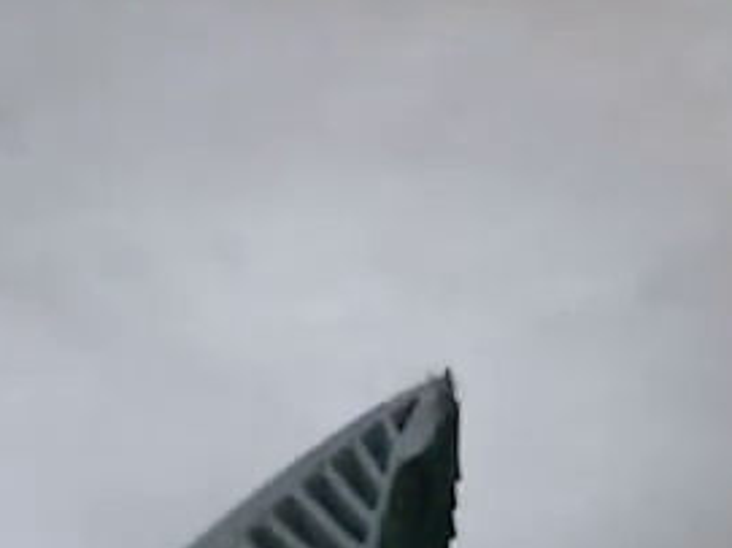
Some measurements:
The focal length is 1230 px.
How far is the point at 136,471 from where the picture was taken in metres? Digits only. 0.227
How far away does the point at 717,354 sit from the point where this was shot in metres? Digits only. 0.198
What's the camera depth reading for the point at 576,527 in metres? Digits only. 0.220
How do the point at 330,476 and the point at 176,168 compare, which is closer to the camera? point at 330,476
